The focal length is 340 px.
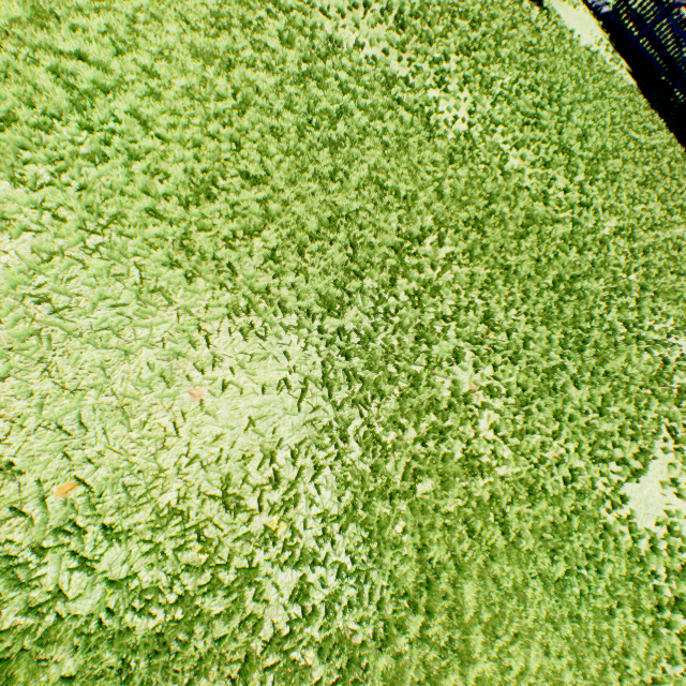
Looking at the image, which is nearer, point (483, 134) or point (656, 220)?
point (483, 134)

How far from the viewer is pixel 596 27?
10.6m

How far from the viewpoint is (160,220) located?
2.35 m

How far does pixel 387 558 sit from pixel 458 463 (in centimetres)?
91

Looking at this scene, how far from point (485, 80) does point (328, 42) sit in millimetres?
3046

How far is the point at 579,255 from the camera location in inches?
196

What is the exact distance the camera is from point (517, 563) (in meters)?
2.72

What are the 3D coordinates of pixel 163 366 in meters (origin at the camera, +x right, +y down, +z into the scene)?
(-1.09, 0.14, 2.08)

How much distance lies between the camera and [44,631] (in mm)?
1498

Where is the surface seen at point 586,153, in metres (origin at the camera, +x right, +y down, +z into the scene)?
(4.57, -3.55, 6.43)

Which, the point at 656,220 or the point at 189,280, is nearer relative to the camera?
the point at 189,280

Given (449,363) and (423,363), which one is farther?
(449,363)

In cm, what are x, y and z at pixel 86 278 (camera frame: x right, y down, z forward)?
(-153, -39, 204)

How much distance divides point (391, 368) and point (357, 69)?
138 inches

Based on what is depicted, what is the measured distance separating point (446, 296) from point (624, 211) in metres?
5.67

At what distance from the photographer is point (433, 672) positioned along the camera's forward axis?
84.0 inches

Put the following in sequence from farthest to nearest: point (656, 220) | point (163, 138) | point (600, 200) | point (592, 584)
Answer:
point (656, 220) → point (600, 200) → point (592, 584) → point (163, 138)

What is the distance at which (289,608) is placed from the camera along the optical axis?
191cm

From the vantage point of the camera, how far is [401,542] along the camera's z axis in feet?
7.68

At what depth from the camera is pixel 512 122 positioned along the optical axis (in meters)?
5.46

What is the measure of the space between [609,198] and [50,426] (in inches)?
329

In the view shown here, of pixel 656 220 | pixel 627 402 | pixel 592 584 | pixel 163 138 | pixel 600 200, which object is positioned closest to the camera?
pixel 163 138

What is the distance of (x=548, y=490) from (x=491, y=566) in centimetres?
106
